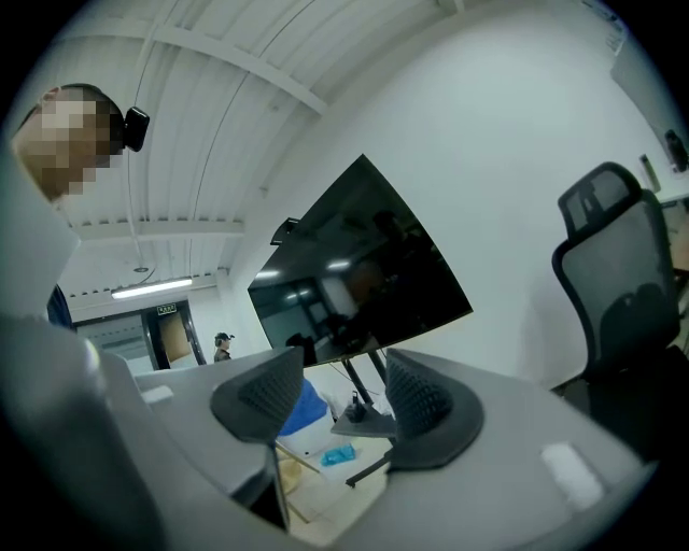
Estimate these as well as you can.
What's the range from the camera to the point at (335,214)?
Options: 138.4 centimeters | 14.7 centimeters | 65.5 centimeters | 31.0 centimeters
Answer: 65.5 centimeters
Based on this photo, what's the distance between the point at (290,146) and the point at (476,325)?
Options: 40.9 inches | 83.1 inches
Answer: 83.1 inches
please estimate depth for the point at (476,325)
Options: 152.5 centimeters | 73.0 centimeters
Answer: 73.0 centimeters
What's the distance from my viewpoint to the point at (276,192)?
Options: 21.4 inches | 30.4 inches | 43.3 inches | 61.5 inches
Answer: 61.5 inches
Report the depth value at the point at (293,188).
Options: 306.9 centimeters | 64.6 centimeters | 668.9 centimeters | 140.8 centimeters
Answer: 140.8 centimeters
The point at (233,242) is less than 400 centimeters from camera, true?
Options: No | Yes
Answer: Yes
